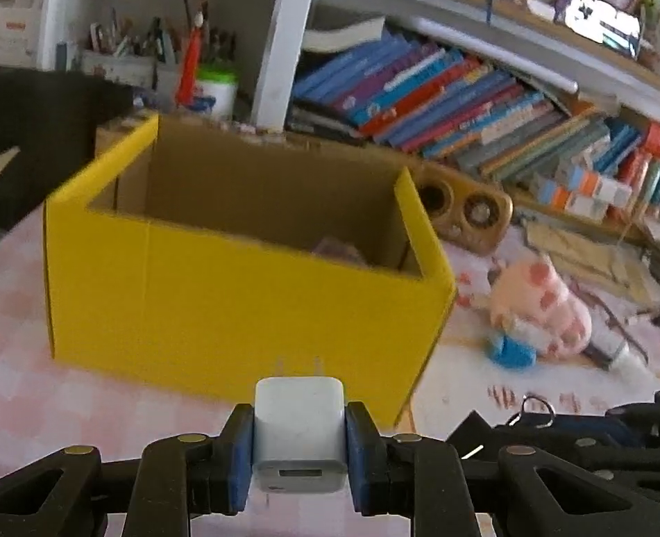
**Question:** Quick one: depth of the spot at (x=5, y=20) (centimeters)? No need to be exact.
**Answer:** 72 cm

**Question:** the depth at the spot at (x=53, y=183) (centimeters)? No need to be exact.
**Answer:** 52 cm

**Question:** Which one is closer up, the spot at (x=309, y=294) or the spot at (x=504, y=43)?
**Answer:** The spot at (x=309, y=294)

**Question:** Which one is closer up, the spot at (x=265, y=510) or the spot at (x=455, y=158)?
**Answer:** The spot at (x=265, y=510)

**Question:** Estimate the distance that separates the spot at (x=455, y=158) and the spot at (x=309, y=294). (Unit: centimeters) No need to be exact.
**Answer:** 64 cm

